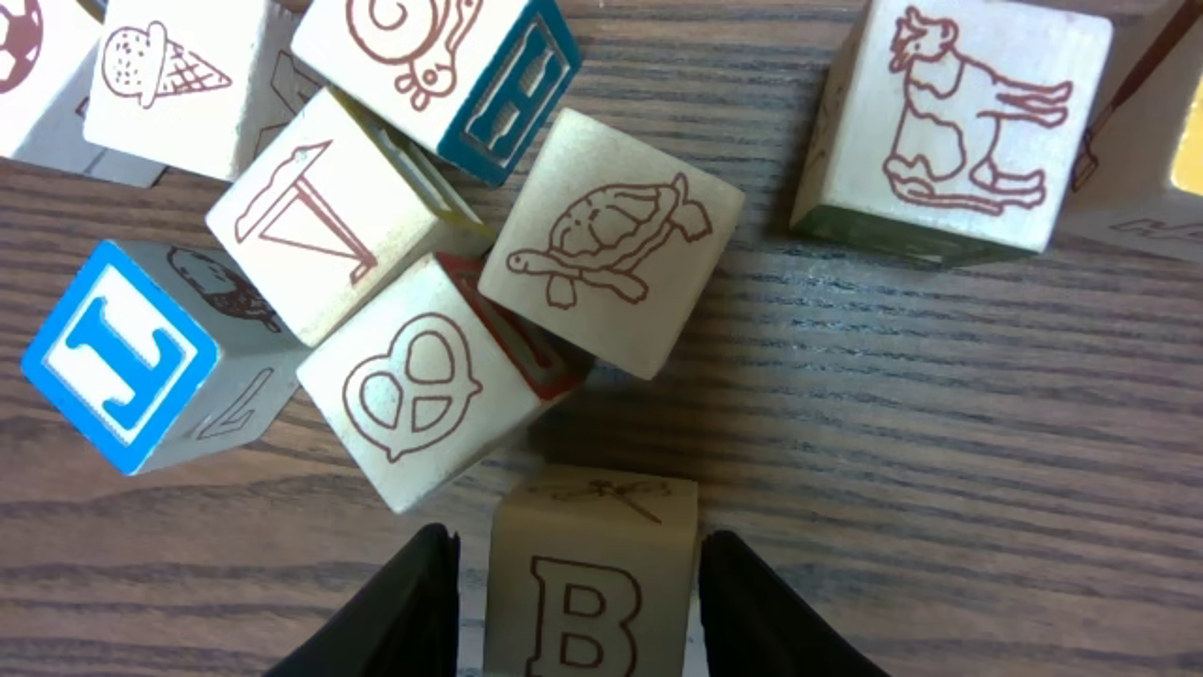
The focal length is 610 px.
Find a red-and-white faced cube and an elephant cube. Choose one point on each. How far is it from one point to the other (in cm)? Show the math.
Red-and-white faced cube: at (437, 373), depth ≈ 9.3 cm
Elephant cube: at (164, 356), depth ≈ 10.1 cm
Offset in the image plane ≈ 4.8 cm
Depth offset = 10.1 − 9.3 = 0.8 cm
Total distance = √(offset in the image plane² + depth offset²) = √(4.8² + 0.8²) = 4.9 cm
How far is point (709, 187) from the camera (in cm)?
8.5
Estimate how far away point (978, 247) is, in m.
0.084
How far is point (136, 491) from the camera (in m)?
0.139
